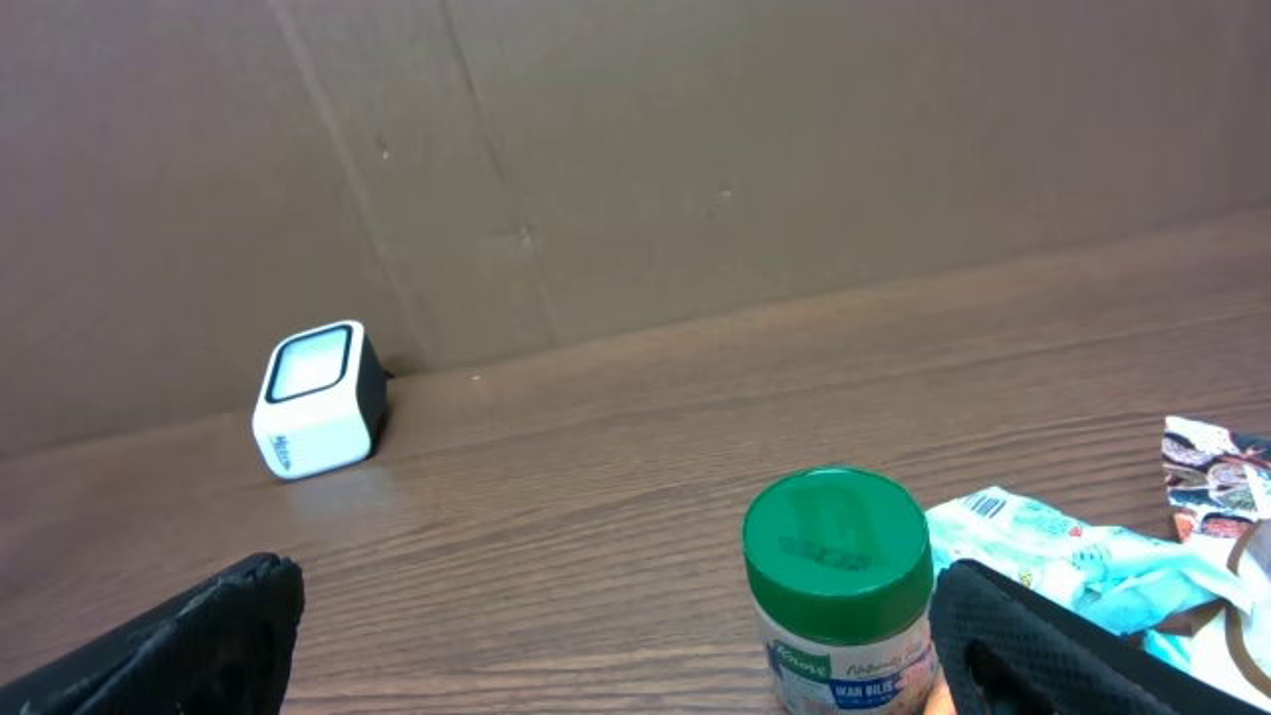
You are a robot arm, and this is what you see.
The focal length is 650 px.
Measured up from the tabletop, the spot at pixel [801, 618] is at 73 millimeters.
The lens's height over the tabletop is 255 millimeters.
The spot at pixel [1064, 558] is 47 millimeters above the tabletop.
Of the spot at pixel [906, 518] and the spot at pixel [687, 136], the spot at pixel [687, 136] is higher.
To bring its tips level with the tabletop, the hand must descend 184 millimeters.
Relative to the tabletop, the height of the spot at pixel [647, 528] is 0 millimeters.
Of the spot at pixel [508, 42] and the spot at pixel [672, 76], the spot at pixel [508, 42] is higher.
